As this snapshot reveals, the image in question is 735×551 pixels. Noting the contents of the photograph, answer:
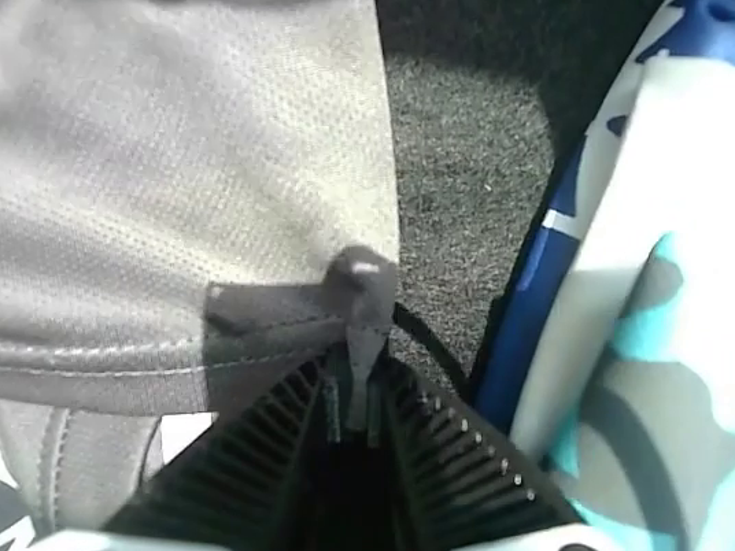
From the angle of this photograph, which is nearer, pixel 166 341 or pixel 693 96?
pixel 693 96

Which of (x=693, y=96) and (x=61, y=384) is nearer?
(x=693, y=96)

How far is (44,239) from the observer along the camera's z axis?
5.14 inches

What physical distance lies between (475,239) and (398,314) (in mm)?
25

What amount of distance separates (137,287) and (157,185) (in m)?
0.022

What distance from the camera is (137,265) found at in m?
0.133

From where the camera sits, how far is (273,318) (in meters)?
0.137

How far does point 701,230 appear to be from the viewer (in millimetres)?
100

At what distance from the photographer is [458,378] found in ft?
0.497

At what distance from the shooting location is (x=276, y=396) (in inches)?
4.58

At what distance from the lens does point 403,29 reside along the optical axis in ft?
0.439

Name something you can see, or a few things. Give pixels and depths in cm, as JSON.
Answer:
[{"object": "grey shirt", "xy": [177, 177], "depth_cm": 13.1}]

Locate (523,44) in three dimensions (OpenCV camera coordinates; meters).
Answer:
(0.034, -0.050, 0.135)

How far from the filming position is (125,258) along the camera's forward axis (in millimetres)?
132

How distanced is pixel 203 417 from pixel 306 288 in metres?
0.038

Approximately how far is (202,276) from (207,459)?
48 millimetres

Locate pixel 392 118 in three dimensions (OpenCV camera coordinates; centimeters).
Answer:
(0.6, -3.4, 13.6)
